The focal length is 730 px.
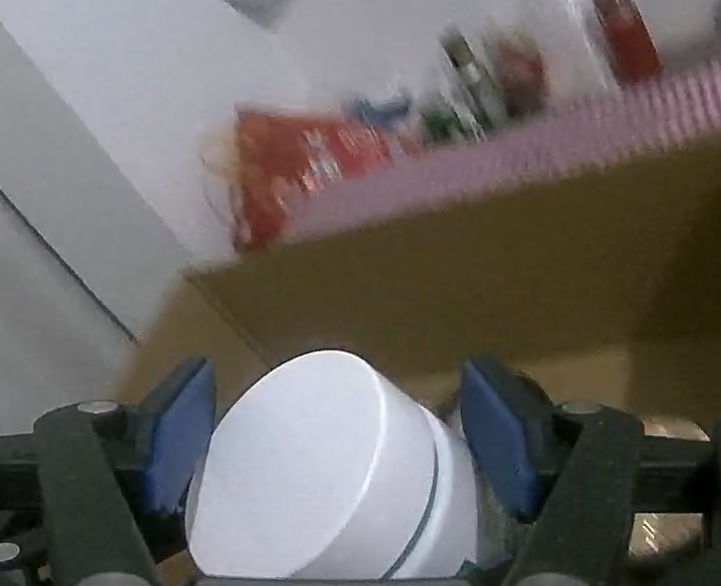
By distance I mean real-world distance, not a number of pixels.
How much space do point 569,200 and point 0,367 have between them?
49.58 inches

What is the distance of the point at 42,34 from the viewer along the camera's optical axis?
1.072 m

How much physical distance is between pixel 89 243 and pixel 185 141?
261mm

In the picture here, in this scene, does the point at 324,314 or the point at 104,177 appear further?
the point at 104,177

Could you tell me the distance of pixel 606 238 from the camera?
32.9 centimetres

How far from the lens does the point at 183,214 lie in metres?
1.268

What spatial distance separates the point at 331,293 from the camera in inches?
16.37

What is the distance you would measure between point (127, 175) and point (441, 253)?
92.7cm

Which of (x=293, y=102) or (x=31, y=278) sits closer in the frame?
(x=31, y=278)

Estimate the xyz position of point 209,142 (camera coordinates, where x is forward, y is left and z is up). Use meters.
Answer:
(1.367, 0.287, 0.285)

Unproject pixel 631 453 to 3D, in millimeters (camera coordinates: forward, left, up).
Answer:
(85, -33, -20)

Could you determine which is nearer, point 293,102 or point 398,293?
point 398,293

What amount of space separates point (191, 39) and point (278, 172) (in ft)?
1.269

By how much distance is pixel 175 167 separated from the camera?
4.178 ft

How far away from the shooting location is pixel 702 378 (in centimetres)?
32.3

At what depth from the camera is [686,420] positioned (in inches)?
12.20

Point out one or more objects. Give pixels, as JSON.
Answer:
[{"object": "wide white lid", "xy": [304, 487]}]

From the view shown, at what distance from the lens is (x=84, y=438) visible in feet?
0.292
